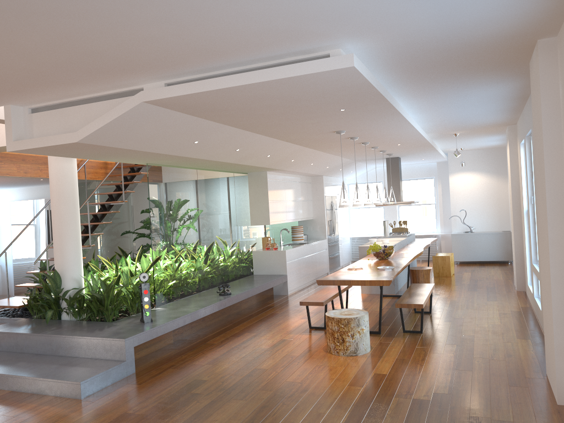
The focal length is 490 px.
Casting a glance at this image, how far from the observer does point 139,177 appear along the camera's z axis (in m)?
8.87

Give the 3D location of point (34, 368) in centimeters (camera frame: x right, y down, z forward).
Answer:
(-241, 153, 476)

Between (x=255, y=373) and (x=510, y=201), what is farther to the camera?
(x=510, y=201)

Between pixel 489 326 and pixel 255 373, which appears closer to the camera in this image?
pixel 255 373

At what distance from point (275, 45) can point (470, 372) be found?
3.29m

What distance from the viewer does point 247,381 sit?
14.8 feet

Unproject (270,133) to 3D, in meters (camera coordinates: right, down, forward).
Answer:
(-0.14, -0.98, 6.13)

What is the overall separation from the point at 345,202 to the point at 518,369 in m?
2.75

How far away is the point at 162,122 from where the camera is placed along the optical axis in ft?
15.2

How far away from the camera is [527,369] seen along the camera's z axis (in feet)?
14.4

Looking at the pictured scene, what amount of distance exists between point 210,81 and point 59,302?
12.2 ft

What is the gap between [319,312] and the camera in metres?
7.24

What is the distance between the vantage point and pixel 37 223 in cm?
1034

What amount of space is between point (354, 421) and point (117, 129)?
124 inches

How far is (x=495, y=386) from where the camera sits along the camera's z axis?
4043 millimetres

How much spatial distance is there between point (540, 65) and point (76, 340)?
493 centimetres

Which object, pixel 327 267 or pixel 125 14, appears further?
pixel 327 267

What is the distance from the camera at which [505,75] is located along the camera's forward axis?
15.2ft

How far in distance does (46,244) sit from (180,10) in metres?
8.89

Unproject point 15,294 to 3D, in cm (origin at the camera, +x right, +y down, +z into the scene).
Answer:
(-578, 181, 1061)

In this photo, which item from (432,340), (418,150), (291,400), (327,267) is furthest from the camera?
(327,267)

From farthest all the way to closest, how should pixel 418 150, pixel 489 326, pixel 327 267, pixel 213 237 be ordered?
pixel 327 267
pixel 418 150
pixel 213 237
pixel 489 326

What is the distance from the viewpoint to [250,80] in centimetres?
368
